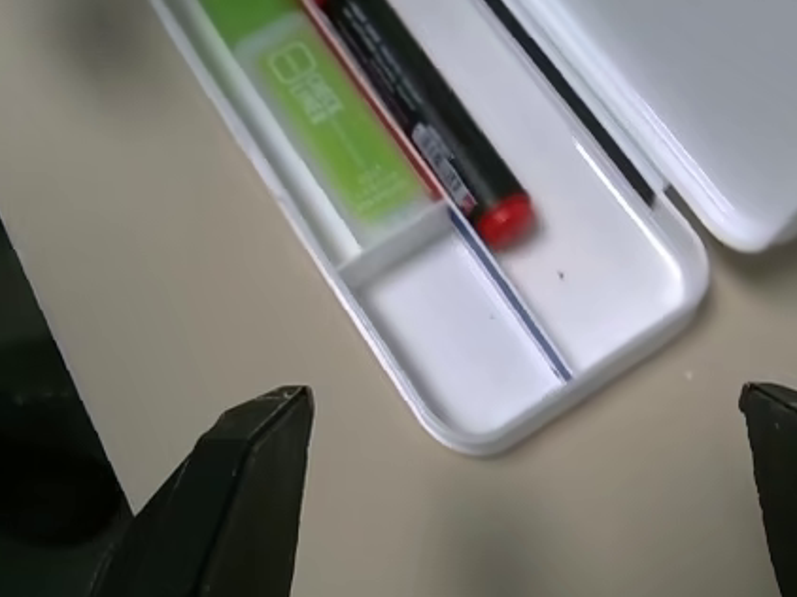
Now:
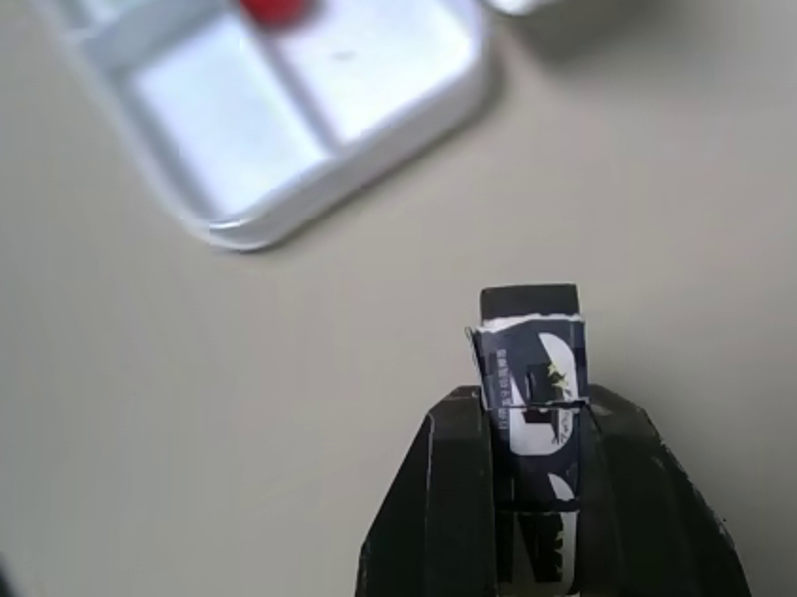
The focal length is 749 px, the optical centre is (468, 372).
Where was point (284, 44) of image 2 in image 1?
[508, 264]
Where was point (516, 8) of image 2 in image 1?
[742, 248]
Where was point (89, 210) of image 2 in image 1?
[331, 417]
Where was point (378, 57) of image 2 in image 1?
[597, 279]
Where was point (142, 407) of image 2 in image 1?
out of view
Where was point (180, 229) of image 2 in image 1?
[416, 436]
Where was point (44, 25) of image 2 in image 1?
[287, 248]
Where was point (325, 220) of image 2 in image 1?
[552, 428]
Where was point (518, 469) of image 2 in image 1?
out of view
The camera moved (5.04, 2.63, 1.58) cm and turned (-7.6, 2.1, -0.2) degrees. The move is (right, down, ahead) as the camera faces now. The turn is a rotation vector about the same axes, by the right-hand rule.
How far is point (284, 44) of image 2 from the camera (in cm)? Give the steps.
Match in image 1: (508, 264)
Lens distortion: small
With the camera's turn undone = (508, 264) rotated by (7.6, -2.1, 0.2) degrees = (482, 160)
Disparity in x = 482 - 284 = 198 px
Pixels from centre = 482 - 468 = 14 px
Depth = (focal length * move right - pixels from centre * move ahead) / disparity = (749 * 5.04 - 14 * 1.58) / 198 = (3774.96 - 22.12) / 198 = 3752.84 / 198 = 19.0 cm
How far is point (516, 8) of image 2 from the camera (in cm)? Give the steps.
Match in image 1: (742, 248)
Lens distortion: small
With the camera's turn undone = (742, 248) rotated by (7.6, -2.1, 0.2) degrees = (720, 146)
Disparity in x = 720 - 516 = 204 px
Pixels from centre = 720 - 468 = 252 px
Depth = (focal length * move right - pixels from centre * move ahead) / disparity = (749 * 5.04 - 252 * 1.58) / 204 = (3774.96 - 398.16) / 204 = 3376.8 / 204 = 16.6 cm
